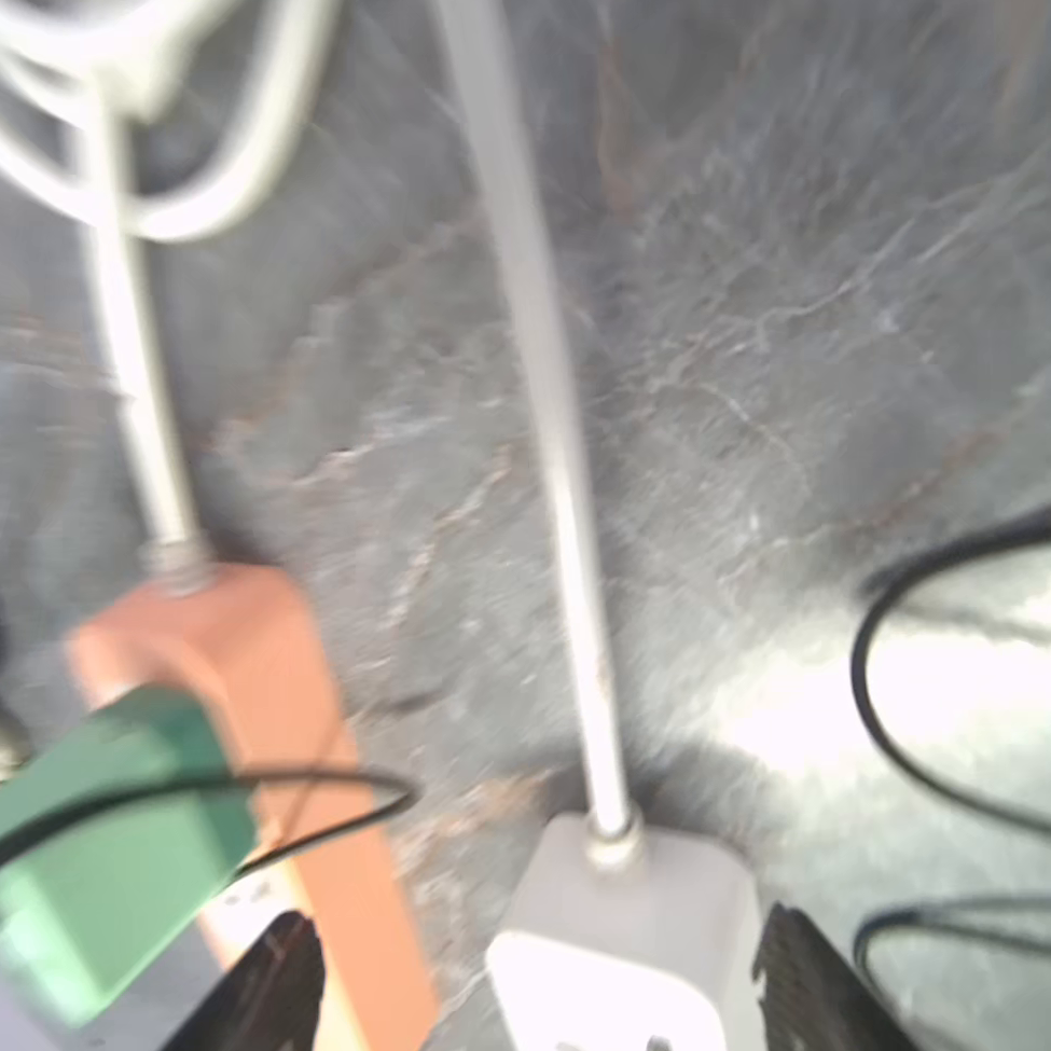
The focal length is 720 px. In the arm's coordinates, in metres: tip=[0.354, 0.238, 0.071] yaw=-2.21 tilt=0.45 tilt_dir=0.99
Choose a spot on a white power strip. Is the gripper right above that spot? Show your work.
White power strip: at (625, 1036)
Spot straight below the gripper: (670, 687)
Offset right in the picture ≈ 0.005 m, ignoring height (the point only appears left of the landing spot because of the viewpoint)
Offset up in the picture ≈ -0.059 m
Picture right, in the arm's axes = (cos(yaw), sin(yaw)) = (cos(-2.21), sin(-2.21)) = (-0.597, -0.803)
Picture up, in the arm's axes = (-sin(yaw), cos(yaw)) = (0.803, -0.597)
Move = offset right * picture right + offset up * picture up = 0.005 * (-0.597, -0.803) + (-0.059) * (0.803, -0.597) = (-0.050, 0.031) m
New position = tip + move = (0.354, 0.238) + (-0.050, 0.031) = (0.304, 0.269) m
Distance to move = sqrt((-0.050)^2 + 0.031^2) = 0.059 m
Lined up (within 0.02 m)? 0.059 >= 0.02, so no
